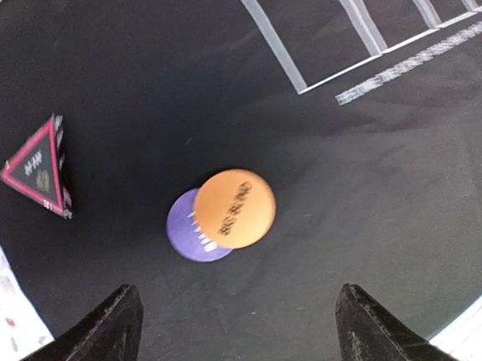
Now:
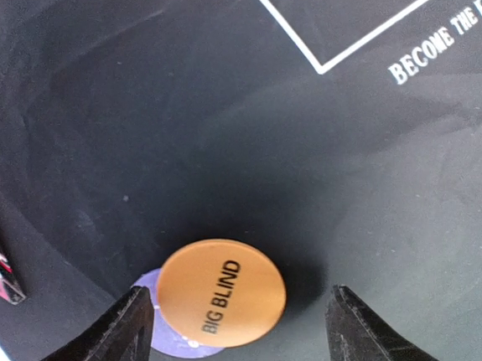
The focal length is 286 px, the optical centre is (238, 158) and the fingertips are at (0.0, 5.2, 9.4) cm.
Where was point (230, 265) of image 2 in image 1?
[245, 185]
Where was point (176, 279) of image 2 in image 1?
[209, 194]
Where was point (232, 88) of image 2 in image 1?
[257, 92]
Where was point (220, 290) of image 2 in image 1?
[237, 201]
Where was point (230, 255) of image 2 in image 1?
[246, 179]
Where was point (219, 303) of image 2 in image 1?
[234, 210]
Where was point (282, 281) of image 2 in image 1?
[274, 199]
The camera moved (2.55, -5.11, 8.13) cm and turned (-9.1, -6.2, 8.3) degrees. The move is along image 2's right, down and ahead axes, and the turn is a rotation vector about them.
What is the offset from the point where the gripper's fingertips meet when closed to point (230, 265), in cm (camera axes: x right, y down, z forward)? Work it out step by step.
In image 1: (245, 185)
Lens distortion: small
Corrected for the turn = (245, 185) rotated by (9.1, 6.2, -8.3) degrees = (277, 136)
Shift in y = 136 - 265 = -129 px
Pixels from centre = 136 - 158 = -22 px
Depth = (focal length * move down - pixels from centre * move ahead) / shift = (286 * (-5.11) - (-22) * 8.13) / (-129) = (-1461.46 - (-178.86)) / (-129) = -1282.6 / (-129) = 9.9 cm
Right of the camera ~ -0.3 cm
Down from the camera ~ 3.9 cm
From the fingertips = (right, down, depth) - fingertips = (-0.3, 3.9, 9.9) - (0.0, 5.2, 9.4) = (-0.3, -1.3, 0.5) cm
Between the fingers? maybe
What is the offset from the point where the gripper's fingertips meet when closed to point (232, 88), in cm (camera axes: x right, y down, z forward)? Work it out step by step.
In image 1: (257, 92)
Lens distortion: small
Corrected for the turn = (257, 92) rotated by (9.1, 6.2, -8.3) degrees = (276, 36)
Shift in y = 36 - 88 = -52 px
Pixels from centre = 36 - 158 = -122 px
Depth = (focal length * move down - pixels from centre * move ahead) / shift = (286 * (-5.11) - (-122) * 8.13) / (-52) = (-1461.46 - (-991.86)) / (-52) = -469.6 / (-52) = 9.0 cm
Right of the camera = (x - centre x) * depth / focal length = (232 - 238) * 9.0 / 286 = -0.2 cm
Down from the camera = (y - centre y) * depth / focal length = (88 - 158) * 9.0 / 286 = -2.2 cm
From the fingertips = (right, down, depth) - fingertips = (-0.2, -2.2, 9.0) - (0.0, 5.2, 9.4) = (-0.2, -7.4, -0.4) cm
Between the fingers? no
